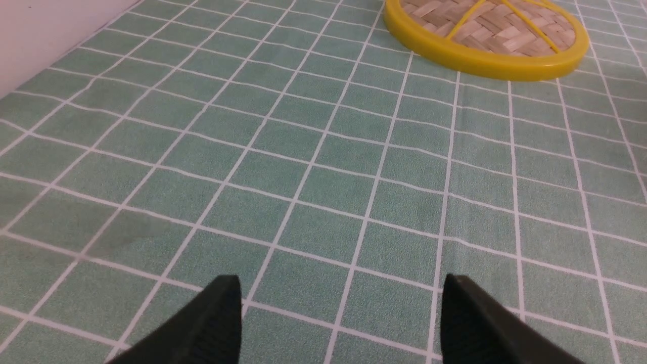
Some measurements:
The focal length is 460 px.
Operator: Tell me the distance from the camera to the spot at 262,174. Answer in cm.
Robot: 30.8
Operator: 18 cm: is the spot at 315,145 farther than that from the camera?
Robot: yes
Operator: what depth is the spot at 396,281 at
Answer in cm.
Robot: 25.7
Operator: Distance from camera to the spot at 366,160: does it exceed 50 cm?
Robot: no
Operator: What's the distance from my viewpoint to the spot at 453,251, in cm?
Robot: 27.8
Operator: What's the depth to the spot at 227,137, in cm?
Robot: 33.4
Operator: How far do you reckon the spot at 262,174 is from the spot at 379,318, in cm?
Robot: 12.7
